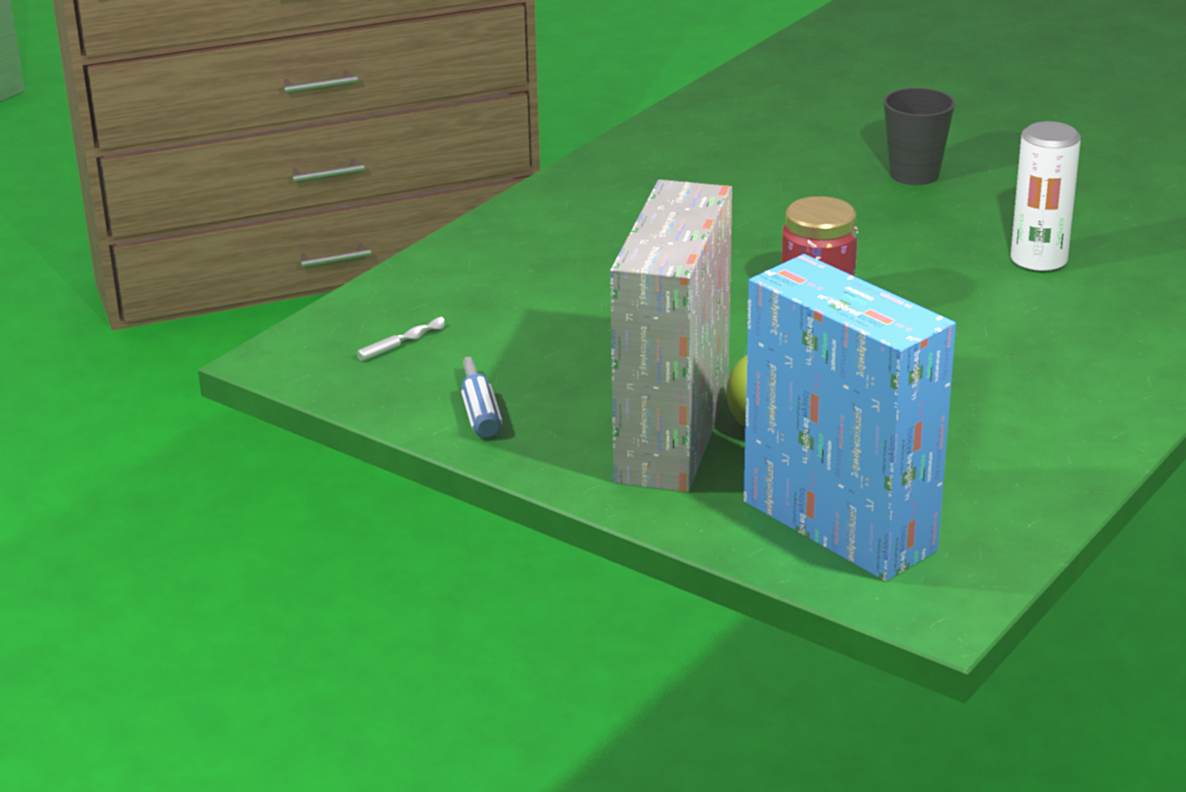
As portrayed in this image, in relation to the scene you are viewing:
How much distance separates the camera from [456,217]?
3.58 m

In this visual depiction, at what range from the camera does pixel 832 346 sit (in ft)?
5.19

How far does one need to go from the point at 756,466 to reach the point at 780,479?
26 millimetres

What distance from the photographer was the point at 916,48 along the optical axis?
99.86 inches

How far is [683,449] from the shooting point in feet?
5.64

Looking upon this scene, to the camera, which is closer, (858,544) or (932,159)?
(858,544)

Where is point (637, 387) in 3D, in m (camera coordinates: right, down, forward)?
(0.034, -0.007, 1.702)

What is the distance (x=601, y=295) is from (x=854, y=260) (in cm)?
23.9

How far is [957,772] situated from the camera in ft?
8.31

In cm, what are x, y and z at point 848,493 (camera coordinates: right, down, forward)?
(19.0, 7.3, 162.8)

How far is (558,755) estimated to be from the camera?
101.24 inches

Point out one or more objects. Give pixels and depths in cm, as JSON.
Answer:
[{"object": "cup", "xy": [916, 134], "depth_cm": 218.3}]

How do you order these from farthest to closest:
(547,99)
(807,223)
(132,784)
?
(547,99) → (132,784) → (807,223)

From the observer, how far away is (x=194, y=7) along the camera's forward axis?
10.690 ft

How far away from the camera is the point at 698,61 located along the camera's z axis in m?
4.41

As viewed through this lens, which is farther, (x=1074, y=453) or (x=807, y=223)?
(x=807, y=223)

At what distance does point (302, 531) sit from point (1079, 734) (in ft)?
3.52

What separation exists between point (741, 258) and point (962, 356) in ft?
0.88
